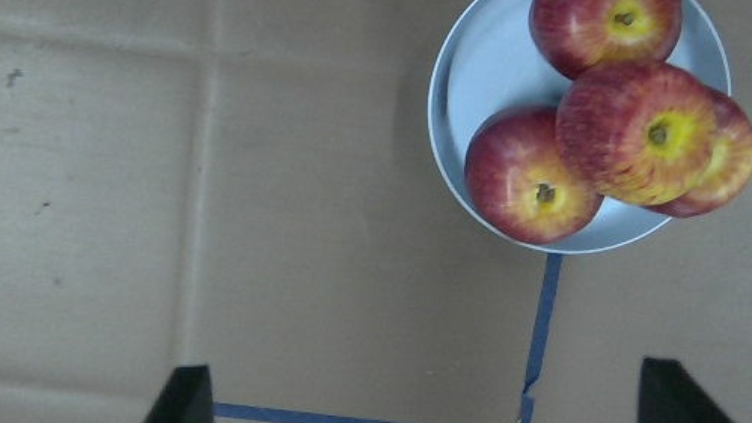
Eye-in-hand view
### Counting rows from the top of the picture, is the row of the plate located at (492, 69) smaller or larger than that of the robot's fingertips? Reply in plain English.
The row number is smaller for the plate located at (492, 69).

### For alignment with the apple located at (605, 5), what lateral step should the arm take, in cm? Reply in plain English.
It's 10.6 cm right.

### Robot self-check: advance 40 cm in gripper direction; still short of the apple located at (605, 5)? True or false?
False.

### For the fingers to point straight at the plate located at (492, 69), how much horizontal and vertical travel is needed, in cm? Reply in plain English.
Approximately 6.1 cm right and 6.5 cm up.

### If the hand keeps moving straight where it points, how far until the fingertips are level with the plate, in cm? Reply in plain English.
Around 27.7 cm forward.

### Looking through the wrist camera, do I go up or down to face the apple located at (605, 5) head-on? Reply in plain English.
It has to go up to point at the apple located at (605, 5).

